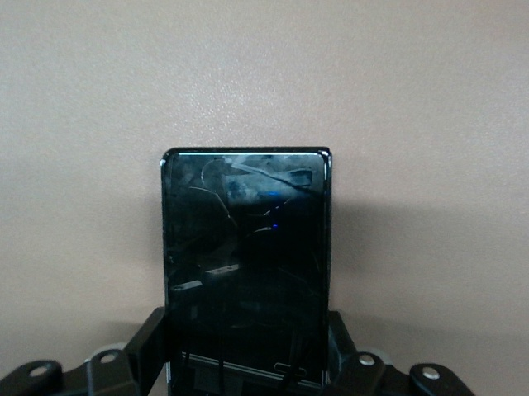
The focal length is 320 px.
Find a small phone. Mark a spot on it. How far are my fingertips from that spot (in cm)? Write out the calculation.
Where the fingertips would meet: at (247, 322), depth ≈ 16.4 cm
Small phone: at (246, 210), depth ≈ 13.1 cm
Forward = object depth - fingertip depth = 13.1 - 16.4 = -3.3 cm
Right of the fingertips ≈ 0.2 cm
Down from the fingertips ≈ -5.8 cm
Straight-line distance = sqrt(forward^2 + right^2 + down^2) = sqrt((-3.3)^2 + 0.2^2 + (-5.8)^2) = 6.7 cm
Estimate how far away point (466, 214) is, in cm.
14.4
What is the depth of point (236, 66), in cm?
13.6
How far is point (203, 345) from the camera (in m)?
0.137
